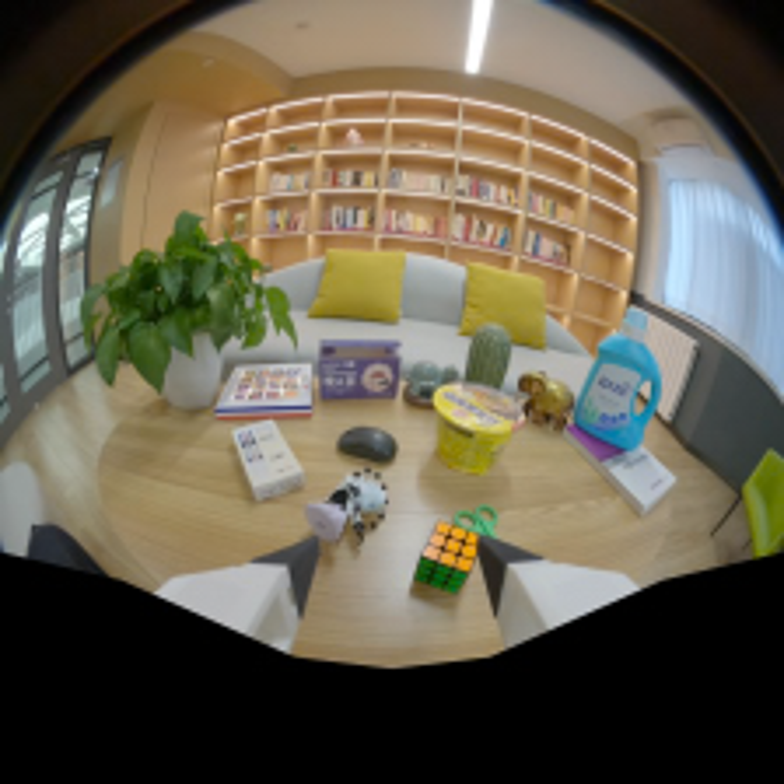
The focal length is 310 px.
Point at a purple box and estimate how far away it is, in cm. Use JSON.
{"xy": [358, 369], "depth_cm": 60.0}
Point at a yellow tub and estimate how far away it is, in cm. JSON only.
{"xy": [477, 428], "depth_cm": 39.6}
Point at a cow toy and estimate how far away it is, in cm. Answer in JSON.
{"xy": [358, 502], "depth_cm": 34.4}
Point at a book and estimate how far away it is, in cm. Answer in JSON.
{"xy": [267, 390], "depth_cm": 58.2}
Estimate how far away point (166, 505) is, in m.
0.320
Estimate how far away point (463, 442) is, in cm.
41.8
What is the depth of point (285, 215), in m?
2.275
